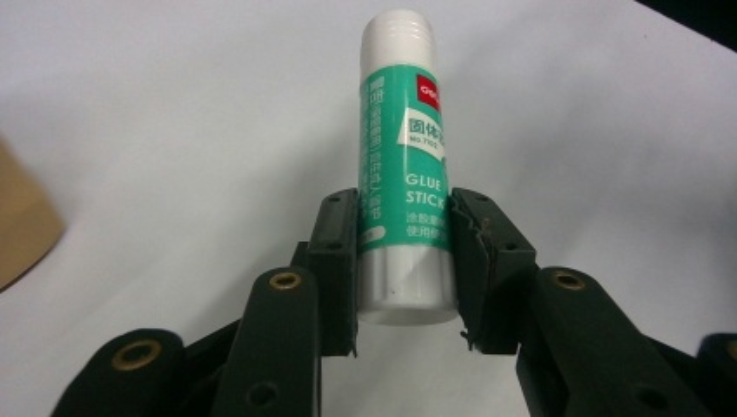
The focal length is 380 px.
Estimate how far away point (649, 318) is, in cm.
17.6
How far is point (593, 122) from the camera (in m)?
0.237
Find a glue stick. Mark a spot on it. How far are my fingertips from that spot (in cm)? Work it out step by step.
Where the fingertips would meet: pixel (400, 234), depth ≈ 11.4 cm
Glue stick: pixel (405, 256), depth ≈ 7.6 cm
Ahead = object depth - fingertip depth = 7.6 - 11.4 = -3.8 cm
Right of the fingertips ≈ -0.2 cm
Down from the fingertips ≈ 0.2 cm
Total distance = √(ahead² + right² + down²) = √((-3.8)² + (-0.2)² + 0.2²) = 3.8 cm
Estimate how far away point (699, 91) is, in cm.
26.8
